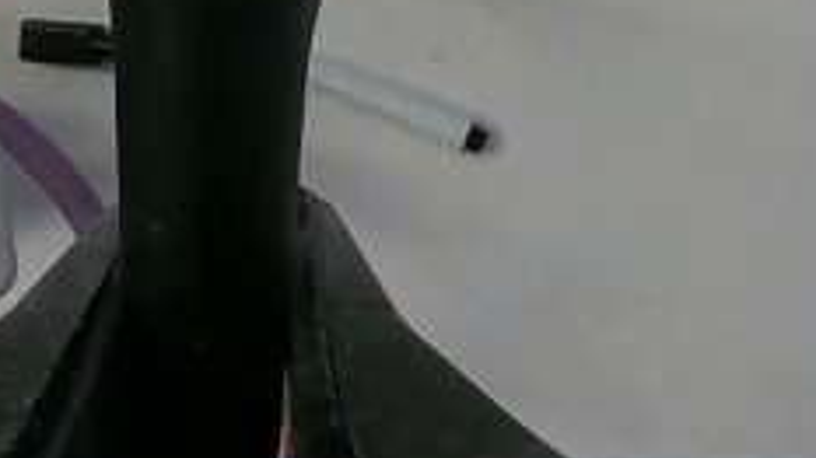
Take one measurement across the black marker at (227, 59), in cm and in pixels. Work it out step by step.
Real size ≈ 1.5 cm
Edge pixels: (117, 59), (309, 59)
Size in the image = 309 - 117 = 192 px
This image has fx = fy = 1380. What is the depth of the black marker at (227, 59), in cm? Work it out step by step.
Distance = focal length × real size / size in the image = 1380 × 1.5 / 192 = 10.8 cm
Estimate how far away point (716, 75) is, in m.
0.376
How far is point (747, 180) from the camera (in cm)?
37.4
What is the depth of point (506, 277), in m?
0.390
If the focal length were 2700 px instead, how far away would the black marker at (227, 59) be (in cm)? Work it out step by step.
Distance = focal length × real size / size in the image = 2700 × 1.5 / 192 = 21.1 cm
